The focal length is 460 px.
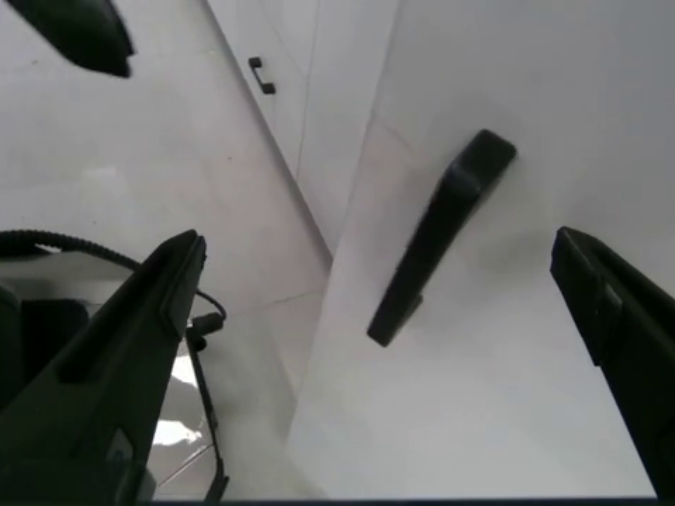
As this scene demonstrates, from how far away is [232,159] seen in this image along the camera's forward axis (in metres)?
0.990

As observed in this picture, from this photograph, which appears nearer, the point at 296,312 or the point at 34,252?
the point at 34,252

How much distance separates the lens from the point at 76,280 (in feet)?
1.883

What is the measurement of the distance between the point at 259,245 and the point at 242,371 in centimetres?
24.3

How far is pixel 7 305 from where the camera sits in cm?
42.2

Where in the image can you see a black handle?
(442, 235)

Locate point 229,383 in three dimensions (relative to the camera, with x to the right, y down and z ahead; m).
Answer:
(-0.182, 0.219, 0.774)

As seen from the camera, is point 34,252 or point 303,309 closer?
point 34,252

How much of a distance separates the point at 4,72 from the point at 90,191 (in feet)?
1.642

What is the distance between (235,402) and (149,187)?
0.475 metres

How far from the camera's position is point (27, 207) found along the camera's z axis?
0.935 metres

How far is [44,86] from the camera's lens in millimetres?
1121

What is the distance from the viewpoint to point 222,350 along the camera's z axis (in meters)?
0.784

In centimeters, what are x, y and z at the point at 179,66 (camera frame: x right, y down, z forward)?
(-39.7, -46.6, 115.3)

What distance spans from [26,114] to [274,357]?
0.848 meters

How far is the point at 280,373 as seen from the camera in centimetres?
76.3

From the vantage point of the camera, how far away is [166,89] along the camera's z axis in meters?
1.099
